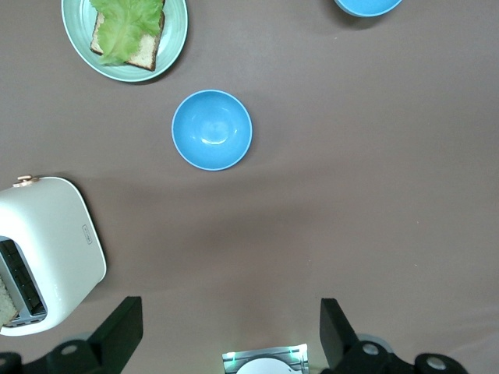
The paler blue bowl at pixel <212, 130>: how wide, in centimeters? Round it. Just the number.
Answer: 14
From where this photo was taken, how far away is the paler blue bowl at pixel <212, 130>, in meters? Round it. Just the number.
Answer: 0.55
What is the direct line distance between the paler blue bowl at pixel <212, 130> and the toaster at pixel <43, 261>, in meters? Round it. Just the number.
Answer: 0.34
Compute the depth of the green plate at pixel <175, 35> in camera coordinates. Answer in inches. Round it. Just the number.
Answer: 20
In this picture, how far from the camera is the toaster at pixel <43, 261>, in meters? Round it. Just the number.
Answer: 0.45
